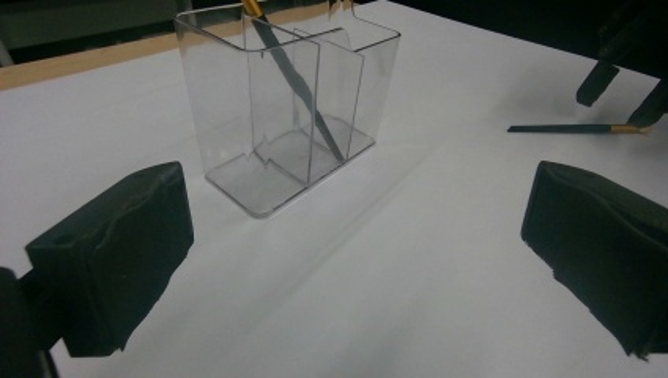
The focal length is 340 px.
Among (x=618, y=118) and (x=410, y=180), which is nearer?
(x=410, y=180)

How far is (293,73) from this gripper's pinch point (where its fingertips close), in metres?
0.081

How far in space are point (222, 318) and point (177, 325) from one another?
0.020 m

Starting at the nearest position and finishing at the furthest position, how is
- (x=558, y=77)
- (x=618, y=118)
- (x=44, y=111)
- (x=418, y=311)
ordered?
(x=418, y=311) < (x=44, y=111) < (x=618, y=118) < (x=558, y=77)

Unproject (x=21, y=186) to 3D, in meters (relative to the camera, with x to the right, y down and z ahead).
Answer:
(-0.195, -0.002, 0.211)

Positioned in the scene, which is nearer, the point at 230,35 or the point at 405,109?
the point at 230,35

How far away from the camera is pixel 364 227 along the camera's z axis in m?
0.212

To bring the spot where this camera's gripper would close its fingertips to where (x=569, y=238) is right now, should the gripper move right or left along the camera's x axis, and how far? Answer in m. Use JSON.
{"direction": "right", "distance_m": 0.045}

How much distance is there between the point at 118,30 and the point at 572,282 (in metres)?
1.966

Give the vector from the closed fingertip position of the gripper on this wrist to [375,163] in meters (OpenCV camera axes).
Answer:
(0.027, -0.015, 0.155)

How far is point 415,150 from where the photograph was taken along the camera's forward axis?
0.281 metres

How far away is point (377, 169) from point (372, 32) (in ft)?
0.317

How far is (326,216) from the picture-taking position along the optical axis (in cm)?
21.7

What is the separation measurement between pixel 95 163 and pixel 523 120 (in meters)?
0.372

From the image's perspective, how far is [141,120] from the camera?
0.903ft

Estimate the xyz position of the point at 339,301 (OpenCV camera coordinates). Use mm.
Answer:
(3, 57, 173)

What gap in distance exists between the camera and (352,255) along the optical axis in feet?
0.641

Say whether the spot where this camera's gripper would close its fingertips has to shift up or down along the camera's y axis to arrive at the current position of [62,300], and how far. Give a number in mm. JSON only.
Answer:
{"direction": "down", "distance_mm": 23}

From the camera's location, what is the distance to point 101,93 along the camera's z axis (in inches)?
11.78

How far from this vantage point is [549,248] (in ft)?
0.253

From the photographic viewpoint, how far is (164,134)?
0.264 metres

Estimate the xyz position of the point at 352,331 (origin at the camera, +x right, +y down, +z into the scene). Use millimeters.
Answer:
(9, 67, 162)

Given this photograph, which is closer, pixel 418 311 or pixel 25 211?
pixel 418 311

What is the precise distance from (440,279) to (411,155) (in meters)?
0.117

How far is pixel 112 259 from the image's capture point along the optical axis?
0.197ft

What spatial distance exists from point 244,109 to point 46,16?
175.1cm

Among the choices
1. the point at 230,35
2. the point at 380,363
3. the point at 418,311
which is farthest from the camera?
the point at 230,35
